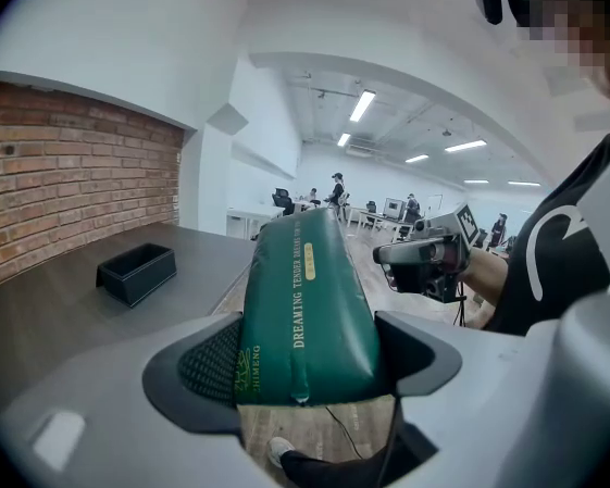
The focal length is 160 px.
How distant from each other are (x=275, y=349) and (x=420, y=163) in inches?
274.68

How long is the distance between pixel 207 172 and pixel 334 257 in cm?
130.2

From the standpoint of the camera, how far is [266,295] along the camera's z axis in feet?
0.292

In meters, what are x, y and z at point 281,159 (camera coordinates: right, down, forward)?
(-0.495, -1.750, 3.127)

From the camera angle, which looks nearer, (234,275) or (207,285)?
(207,285)

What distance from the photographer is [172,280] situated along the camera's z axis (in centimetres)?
41.9

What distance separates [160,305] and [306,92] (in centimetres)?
385.9

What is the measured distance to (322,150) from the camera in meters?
4.867

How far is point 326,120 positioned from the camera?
3.741 meters

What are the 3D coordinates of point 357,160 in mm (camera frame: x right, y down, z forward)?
(1720, -2758, 4900)

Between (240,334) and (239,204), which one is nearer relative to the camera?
(240,334)

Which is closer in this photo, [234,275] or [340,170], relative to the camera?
[234,275]

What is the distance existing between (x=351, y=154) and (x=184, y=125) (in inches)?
204.38

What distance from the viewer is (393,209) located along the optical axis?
354.9 centimetres

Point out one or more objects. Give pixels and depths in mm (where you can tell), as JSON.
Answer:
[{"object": "small box", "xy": [136, 272]}, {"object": "packet", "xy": [306, 299], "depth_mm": 82}]

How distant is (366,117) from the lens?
331.7 cm

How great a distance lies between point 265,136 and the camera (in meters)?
2.128

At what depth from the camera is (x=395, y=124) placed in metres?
3.330
